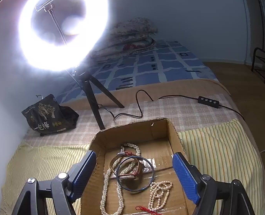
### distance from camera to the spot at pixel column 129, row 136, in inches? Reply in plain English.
The distance between the lens and the spot at pixel column 129, row 136 is 10.1 inches.

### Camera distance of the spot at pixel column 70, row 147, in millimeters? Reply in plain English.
Along the camera's viewing axis, the spot at pixel column 70, row 147 is 309 millimeters out.

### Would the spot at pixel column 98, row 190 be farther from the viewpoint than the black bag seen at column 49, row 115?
Nope

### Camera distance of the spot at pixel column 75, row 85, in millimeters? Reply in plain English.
Seen from the camera, the spot at pixel column 75, row 85 lies at a depth of 786 millimeters.

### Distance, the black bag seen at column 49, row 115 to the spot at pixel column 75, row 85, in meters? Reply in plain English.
The distance from the black bag seen at column 49, row 115 to the spot at pixel column 75, row 85 is 0.485 meters.

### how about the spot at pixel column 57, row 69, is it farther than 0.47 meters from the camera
Nope

